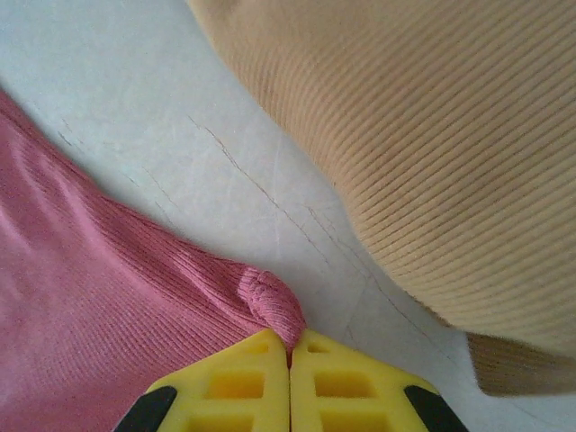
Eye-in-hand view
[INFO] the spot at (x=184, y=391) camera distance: 6.2 cm
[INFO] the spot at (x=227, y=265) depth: 11.5 cm
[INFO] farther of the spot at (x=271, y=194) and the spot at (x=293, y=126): the spot at (x=271, y=194)
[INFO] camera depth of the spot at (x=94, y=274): 12.7 cm
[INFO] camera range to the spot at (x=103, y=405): 12.4 cm
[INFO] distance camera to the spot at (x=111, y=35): 13.4 cm
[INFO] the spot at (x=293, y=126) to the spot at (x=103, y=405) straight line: 11.9 cm
